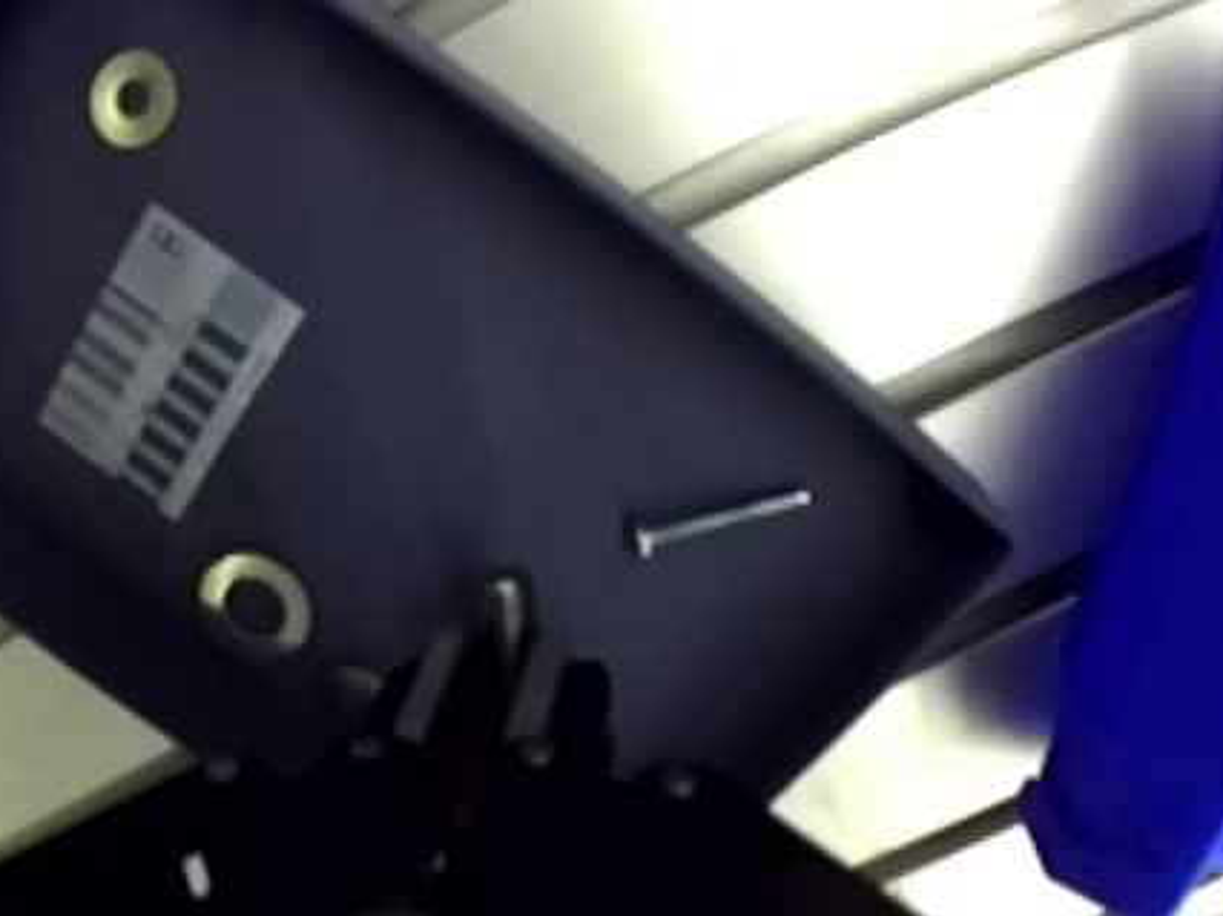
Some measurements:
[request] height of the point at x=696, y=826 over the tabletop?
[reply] 9.0 centimetres
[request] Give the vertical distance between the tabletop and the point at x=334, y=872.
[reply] 10.4 centimetres
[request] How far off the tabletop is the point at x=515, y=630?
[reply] 3.0 centimetres
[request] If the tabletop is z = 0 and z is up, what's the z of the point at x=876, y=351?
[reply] 0.0 centimetres
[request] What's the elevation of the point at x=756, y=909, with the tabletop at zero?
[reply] 10.3 centimetres
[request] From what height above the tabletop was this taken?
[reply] 19.1 centimetres
